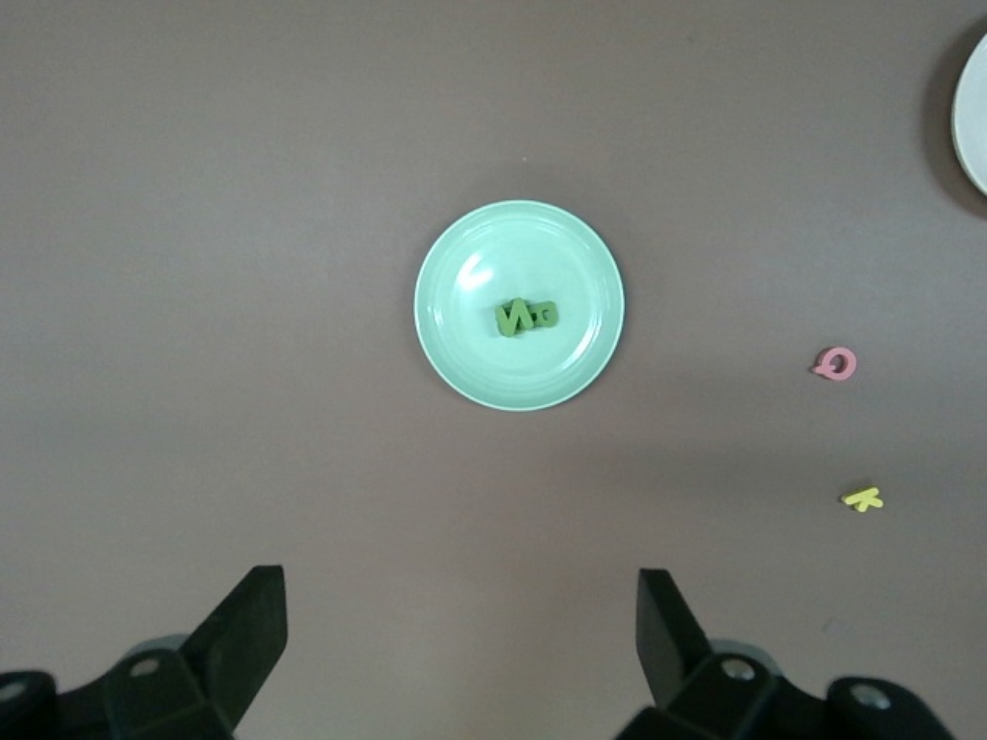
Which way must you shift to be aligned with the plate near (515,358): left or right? Right, that's it.
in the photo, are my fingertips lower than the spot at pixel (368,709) No.
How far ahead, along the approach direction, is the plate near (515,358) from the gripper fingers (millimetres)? 441 mm or so.
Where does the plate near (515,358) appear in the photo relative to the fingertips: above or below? The plate near (515,358) appears above the fingertips in the photo.
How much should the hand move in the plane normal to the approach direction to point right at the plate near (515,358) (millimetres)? Move 27 mm right and 42 mm up.
